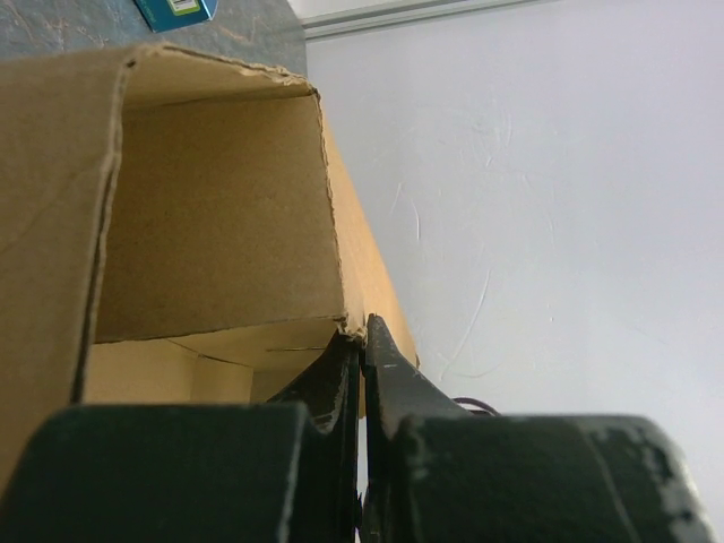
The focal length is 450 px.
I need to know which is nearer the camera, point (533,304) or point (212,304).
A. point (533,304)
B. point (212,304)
B. point (212,304)
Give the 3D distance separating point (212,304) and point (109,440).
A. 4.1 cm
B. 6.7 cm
B. 6.7 cm
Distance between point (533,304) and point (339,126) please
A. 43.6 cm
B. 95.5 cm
A. 43.6 cm
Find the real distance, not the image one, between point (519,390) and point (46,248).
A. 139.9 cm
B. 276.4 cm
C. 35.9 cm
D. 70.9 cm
D. 70.9 cm
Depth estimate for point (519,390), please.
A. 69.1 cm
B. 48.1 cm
A. 69.1 cm
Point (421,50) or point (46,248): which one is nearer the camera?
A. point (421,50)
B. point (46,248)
B. point (46,248)
